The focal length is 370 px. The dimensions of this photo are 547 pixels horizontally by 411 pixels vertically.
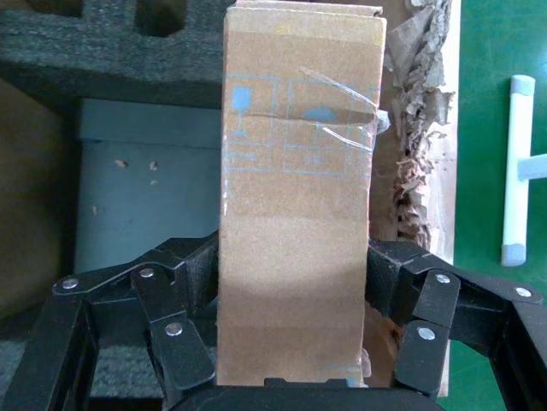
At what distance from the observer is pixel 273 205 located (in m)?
0.127

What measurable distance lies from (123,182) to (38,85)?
0.366 feet

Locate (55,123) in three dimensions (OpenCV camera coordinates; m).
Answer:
(-0.220, -0.082, 0.369)

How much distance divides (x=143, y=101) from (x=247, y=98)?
266mm

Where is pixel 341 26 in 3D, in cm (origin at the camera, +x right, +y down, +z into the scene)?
(2.2, -5.8, 12.2)

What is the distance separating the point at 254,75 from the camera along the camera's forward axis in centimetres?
12.2

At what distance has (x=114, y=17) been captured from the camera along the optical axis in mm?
285

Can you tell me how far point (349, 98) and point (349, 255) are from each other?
5.3 centimetres

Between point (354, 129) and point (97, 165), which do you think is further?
point (97, 165)

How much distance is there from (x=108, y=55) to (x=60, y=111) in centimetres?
11.9

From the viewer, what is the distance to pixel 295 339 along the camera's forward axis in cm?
13.1

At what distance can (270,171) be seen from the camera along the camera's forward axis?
126mm

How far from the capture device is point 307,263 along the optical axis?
12.9 cm

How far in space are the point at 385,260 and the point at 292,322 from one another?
0.039 metres

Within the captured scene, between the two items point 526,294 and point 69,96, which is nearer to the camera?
point 526,294

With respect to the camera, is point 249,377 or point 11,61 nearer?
point 249,377

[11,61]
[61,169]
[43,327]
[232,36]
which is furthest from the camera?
[61,169]

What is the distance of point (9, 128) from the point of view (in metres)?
0.315

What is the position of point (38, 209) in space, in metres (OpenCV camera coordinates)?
(-0.227, 0.004, 0.354)

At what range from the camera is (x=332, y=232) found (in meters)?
0.129

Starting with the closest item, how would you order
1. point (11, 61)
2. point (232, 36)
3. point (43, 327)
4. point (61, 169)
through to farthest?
point (43, 327) < point (232, 36) < point (11, 61) < point (61, 169)

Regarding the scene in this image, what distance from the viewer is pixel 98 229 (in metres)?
0.371

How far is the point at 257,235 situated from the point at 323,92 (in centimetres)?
5.2
